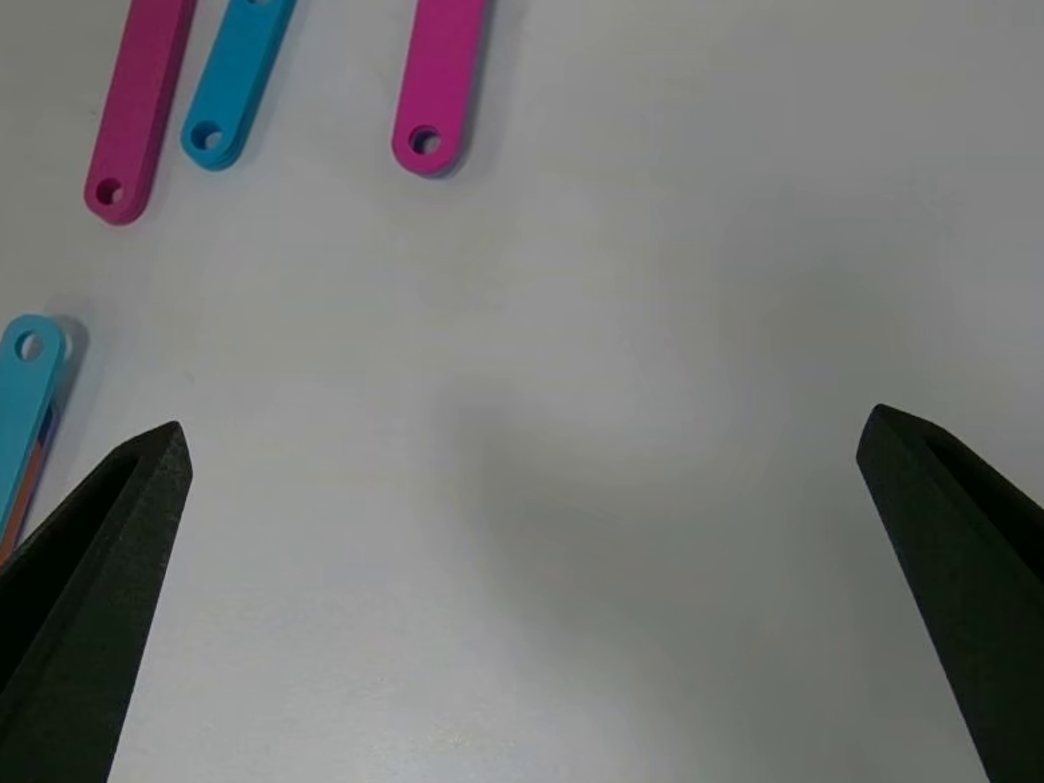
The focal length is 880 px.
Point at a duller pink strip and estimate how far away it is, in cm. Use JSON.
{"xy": [442, 62], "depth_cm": 25.4}
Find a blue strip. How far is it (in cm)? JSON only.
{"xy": [228, 113], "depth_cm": 26.7}
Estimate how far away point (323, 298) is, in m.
0.263
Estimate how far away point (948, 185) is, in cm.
24.1
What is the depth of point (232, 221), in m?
0.271
